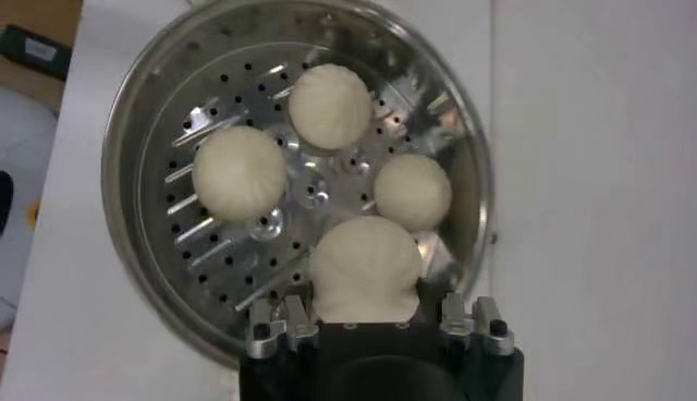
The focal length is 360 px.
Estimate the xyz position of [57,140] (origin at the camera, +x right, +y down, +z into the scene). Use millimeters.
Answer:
(-333, -76, 401)

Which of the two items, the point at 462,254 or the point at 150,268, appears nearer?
the point at 150,268

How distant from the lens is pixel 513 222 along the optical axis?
0.547 meters

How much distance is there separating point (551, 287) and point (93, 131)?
638 mm

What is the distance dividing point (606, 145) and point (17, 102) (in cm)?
122.1

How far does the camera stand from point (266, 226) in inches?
12.32

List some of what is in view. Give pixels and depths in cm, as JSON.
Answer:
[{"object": "steamer", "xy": [114, 163], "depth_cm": 22.6}]

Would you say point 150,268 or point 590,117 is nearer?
point 150,268

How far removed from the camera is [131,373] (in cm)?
39.3

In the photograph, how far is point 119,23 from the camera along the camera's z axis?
1.435 feet

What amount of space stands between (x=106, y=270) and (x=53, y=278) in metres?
0.049

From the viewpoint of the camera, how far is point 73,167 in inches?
15.84

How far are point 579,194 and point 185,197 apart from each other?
0.555 metres

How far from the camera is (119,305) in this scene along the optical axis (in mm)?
398

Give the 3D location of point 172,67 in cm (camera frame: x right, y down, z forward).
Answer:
(-13.4, -10.5, 26.8)

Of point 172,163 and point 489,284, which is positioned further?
point 489,284

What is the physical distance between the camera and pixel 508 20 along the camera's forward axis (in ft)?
1.980

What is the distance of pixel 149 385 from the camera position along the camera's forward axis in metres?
0.396
